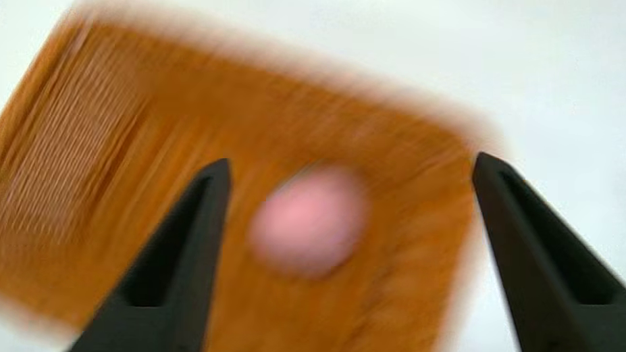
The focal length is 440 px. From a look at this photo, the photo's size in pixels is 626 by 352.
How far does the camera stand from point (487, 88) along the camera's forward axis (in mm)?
423

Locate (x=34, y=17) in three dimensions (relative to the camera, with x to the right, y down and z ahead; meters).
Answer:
(-0.266, -0.153, 0.388)

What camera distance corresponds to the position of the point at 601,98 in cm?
43.4

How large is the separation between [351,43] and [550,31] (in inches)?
8.06

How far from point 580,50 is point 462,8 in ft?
0.408

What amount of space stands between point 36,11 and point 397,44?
0.348 meters

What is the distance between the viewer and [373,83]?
0.410 metres

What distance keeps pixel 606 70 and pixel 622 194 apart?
0.126m

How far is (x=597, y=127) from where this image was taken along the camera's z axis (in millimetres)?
425

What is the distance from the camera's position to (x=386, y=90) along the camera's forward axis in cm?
41.0

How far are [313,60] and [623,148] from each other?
304 millimetres

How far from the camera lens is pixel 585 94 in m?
0.434

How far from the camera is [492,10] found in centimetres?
45.0

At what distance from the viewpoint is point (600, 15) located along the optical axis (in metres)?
0.462

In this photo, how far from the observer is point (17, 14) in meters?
0.387

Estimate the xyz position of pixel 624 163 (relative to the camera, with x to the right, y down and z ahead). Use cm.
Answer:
(29.1, -1.2, 41.7)

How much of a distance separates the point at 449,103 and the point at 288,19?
170 millimetres

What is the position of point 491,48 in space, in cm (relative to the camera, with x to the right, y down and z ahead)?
(17.2, -12.4, 43.6)
